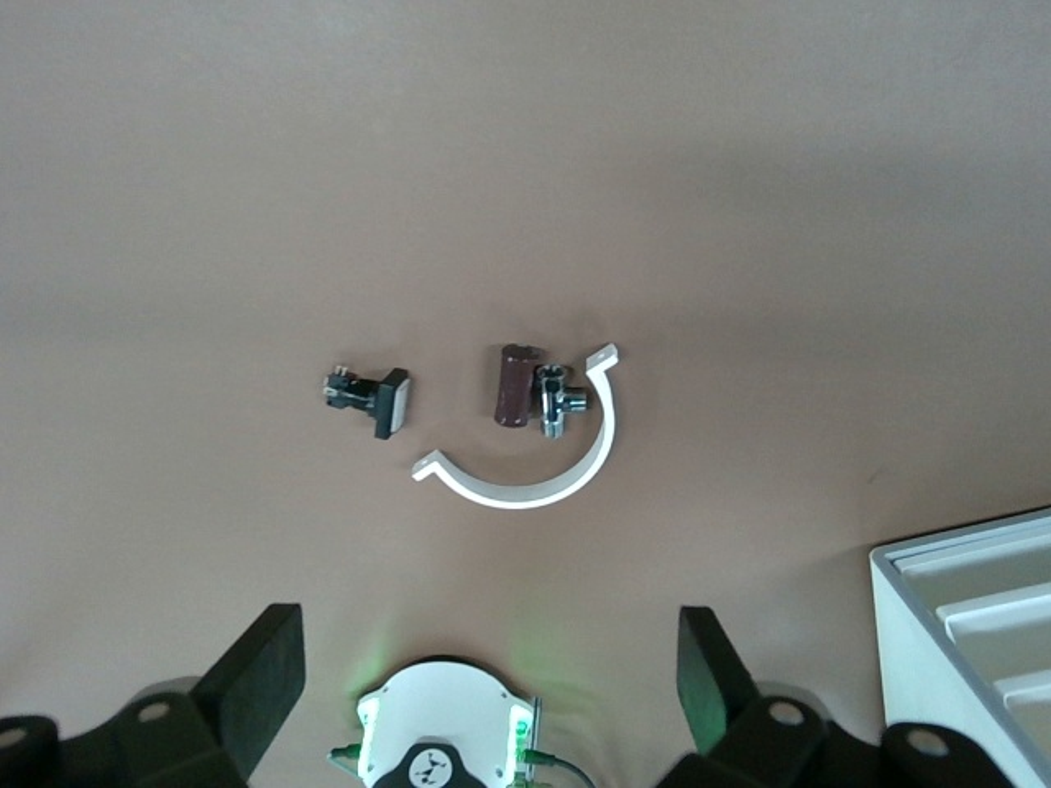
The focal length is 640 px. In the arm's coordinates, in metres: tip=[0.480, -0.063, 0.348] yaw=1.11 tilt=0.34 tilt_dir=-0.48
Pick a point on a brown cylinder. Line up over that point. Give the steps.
Brown cylinder: pixel (519, 360)
Spot straight below the gripper: (519, 291)
Gap right in the image ≈ 0.000 m
Gap up in the image ≈ -0.047 m
Image right, in the arm's axes = (cos(yaw), sin(yaw)) = (cos(1.11), sin(1.11)) = (0.445, 0.896)
Image up, in the arm's axes = (-sin(yaw), cos(yaw)) = (-0.896, 0.445)
Move = gap right × image right + gap up × image up = 0.000 × (0.445, 0.896) + (-0.047) × (-0.896, 0.445) = (0.042, -0.021) m
Target = tip + move = (0.480, -0.063) + (0.042, -0.021) = (0.522, -0.084) m
Distance to move = √(0.042² + (-0.021)²) = 0.047 m
Lined up before the move (within 0.02 m)? 0.047 ≥ 0.02, so no
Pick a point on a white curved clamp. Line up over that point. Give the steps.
White curved clamp: pixel (501, 496)
Spot straight below the gripper: (519, 291)
Gap right in the image ≈ -0.019 m
Gap up in the image ≈ -0.179 m
Image right, in the arm's axes = (cos(yaw), sin(yaw)) = (cos(1.11), sin(1.11)) = (0.445, 0.896)
Image up, in the arm's axes = (-sin(yaw), cos(yaw)) = (-0.896, 0.445)
Move = gap right × image right + gap up × image up = -0.019 × (0.445, 0.896) + (-0.179) × (-0.896, 0.445) = (0.152, -0.097) m
Target = tip + move = (0.480, -0.063) + (0.152, -0.097) = (0.632, -0.160) m
Distance to move = √(0.152² + (-0.097)²) = 0.180 m
Lined up before the move (within 0.02 m)? 0.180 ≥ 0.02, so no
